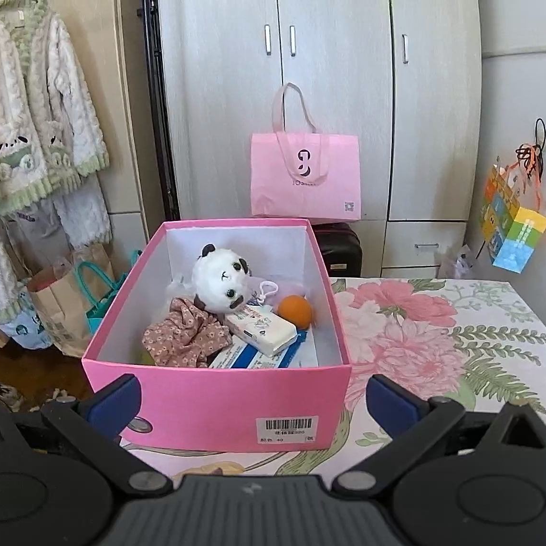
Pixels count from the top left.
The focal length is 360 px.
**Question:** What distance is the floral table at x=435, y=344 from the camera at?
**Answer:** about 409 millimeters

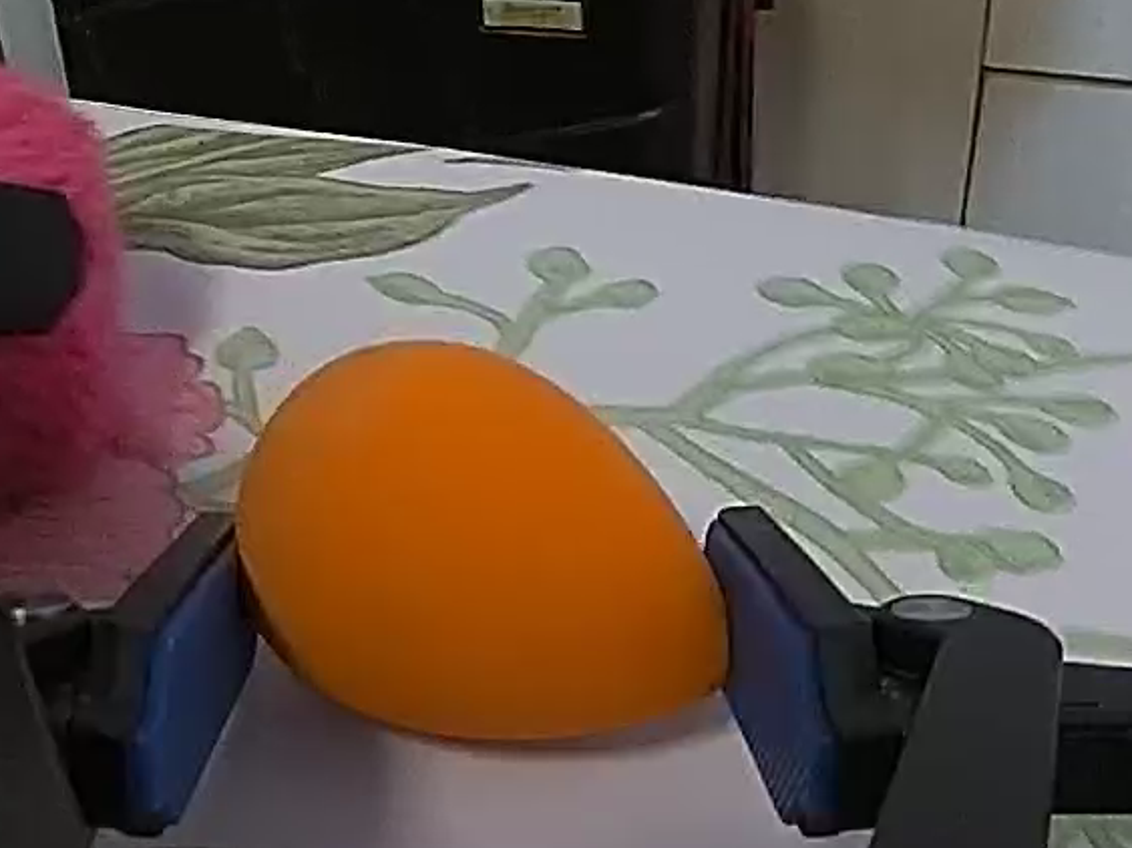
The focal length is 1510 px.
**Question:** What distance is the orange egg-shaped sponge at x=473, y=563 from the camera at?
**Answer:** about 131 millimeters

